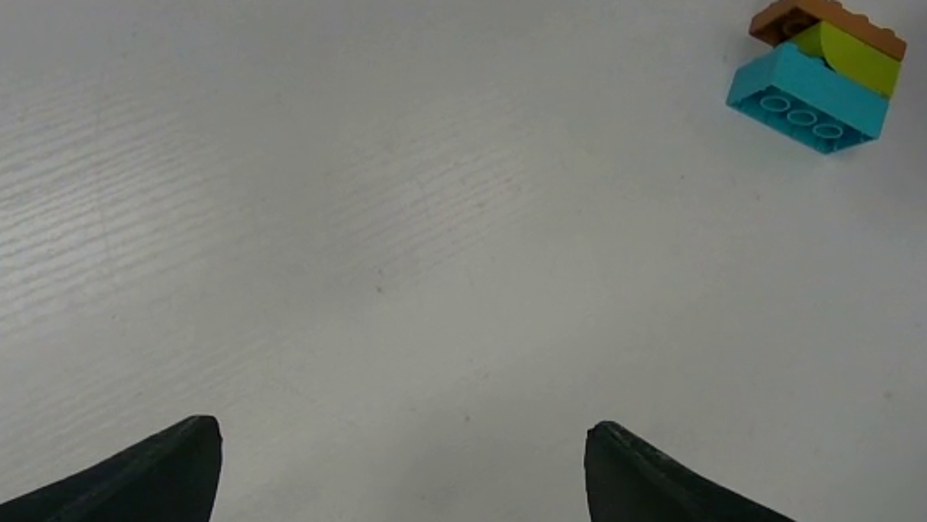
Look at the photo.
Input: check: width of the small cyan-blue plastic toy brick < 3in?
Output: yes
Input: how long is the small cyan-blue plastic toy brick
A rough figure will do.
Output: 3in
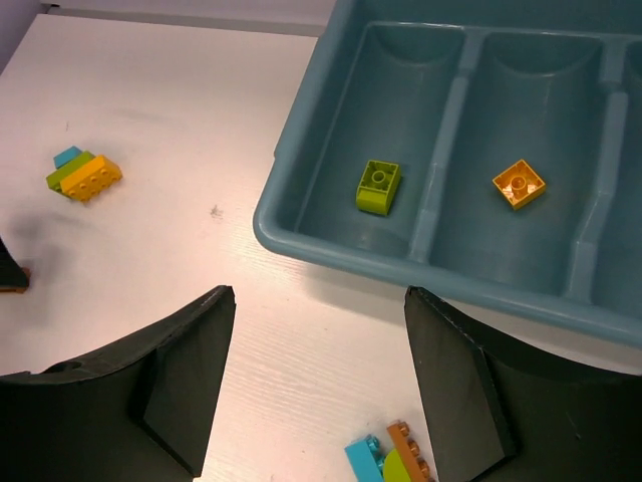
Input: check: width of the yellow brick at (x=92, y=178) < 0.91in?
Output: no
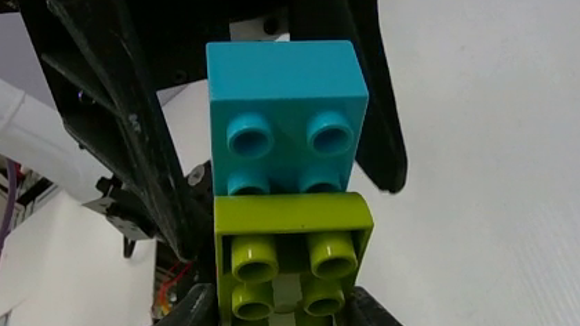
Input: check: width of the small cyan-blue lego at (x=289, y=101) < 2in?
Output: yes
